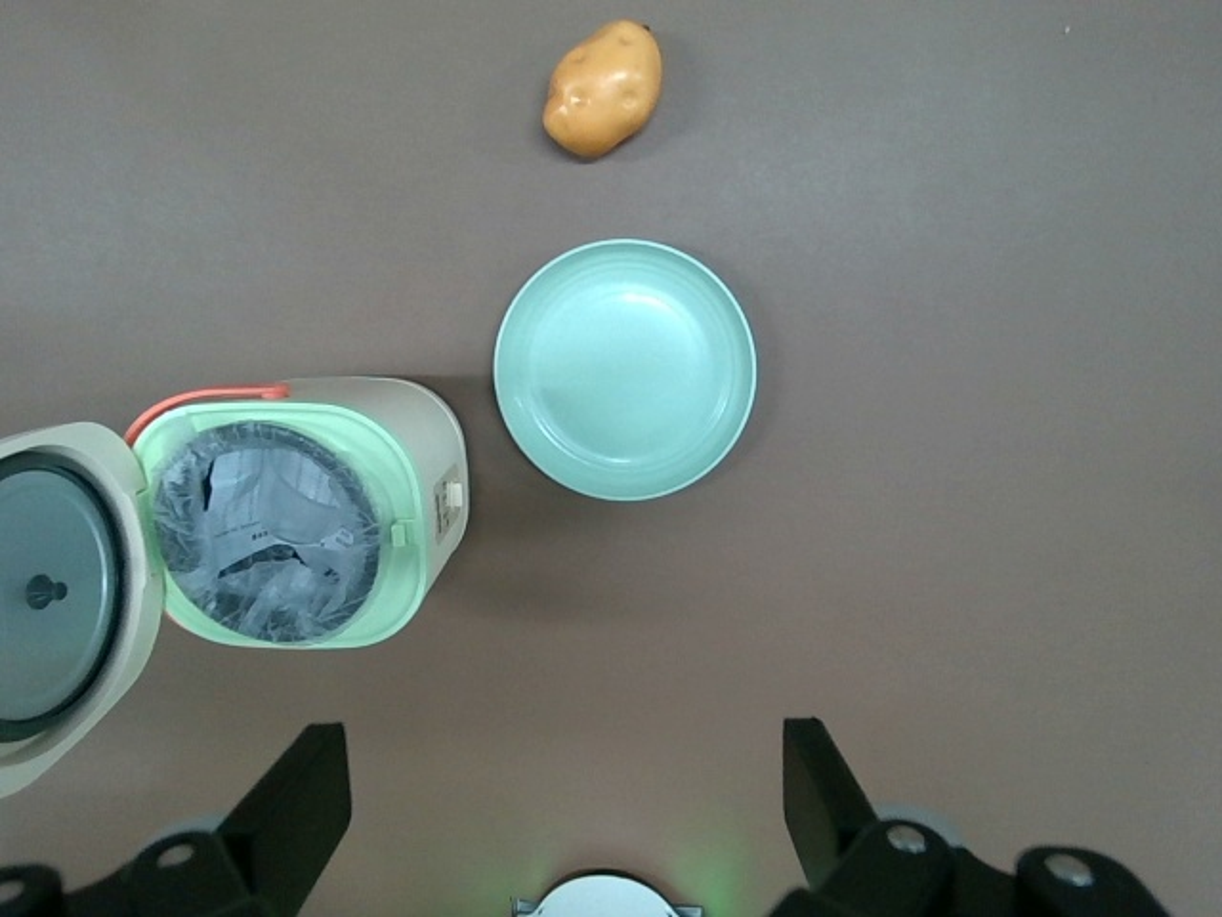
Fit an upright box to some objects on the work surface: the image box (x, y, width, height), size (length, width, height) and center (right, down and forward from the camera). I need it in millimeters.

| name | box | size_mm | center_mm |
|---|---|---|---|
| turquoise plate | [495, 239, 261, 262] | [194, 194, 18] | [11, -66, 574] |

